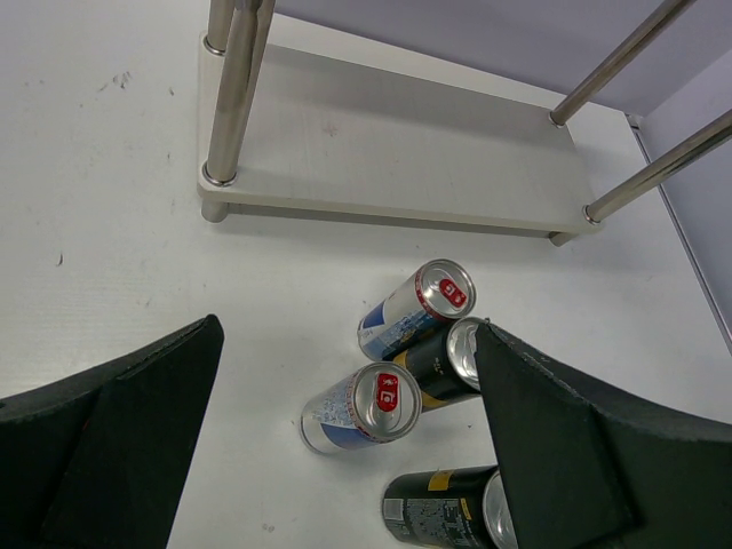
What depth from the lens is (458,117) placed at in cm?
55.3

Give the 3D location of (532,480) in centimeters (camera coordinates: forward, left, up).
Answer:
(9.9, -3.8, -4.6)

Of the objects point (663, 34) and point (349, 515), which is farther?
point (663, 34)

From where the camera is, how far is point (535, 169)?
22.43 inches

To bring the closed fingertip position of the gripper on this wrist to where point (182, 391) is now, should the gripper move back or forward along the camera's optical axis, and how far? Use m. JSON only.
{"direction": "back", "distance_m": 0.029}

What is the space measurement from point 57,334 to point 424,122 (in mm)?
425

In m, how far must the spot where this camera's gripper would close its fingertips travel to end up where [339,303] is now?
0.312

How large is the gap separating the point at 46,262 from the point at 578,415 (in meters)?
0.425

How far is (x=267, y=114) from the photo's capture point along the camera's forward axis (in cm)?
44.0

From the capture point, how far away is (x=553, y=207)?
552 millimetres

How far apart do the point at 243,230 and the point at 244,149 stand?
82 mm

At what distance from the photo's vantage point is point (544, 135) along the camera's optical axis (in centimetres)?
61.0

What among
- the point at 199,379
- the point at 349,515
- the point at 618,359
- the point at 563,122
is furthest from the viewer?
the point at 563,122

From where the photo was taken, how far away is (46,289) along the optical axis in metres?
0.363

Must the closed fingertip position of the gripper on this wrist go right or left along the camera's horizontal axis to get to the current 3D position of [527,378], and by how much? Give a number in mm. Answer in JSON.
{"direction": "right", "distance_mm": 43}

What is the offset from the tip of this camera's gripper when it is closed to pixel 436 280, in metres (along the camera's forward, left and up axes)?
(0.204, -0.063, 0.015)

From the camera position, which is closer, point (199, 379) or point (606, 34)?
point (199, 379)

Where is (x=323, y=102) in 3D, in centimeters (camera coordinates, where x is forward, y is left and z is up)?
(47.7, 4.4, 18.7)

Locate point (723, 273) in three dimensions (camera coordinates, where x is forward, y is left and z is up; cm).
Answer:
(76.7, -62.2, 0.6)

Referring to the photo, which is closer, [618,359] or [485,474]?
[485,474]

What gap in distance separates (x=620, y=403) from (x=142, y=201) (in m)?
0.440

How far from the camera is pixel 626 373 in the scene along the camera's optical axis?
57.9 centimetres

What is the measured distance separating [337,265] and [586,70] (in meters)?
0.609

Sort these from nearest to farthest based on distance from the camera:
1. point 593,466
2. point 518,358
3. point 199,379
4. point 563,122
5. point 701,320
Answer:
point 593,466, point 518,358, point 199,379, point 563,122, point 701,320

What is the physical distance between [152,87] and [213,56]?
85 mm

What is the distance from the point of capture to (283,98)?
1.501ft

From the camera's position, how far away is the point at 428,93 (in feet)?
1.808
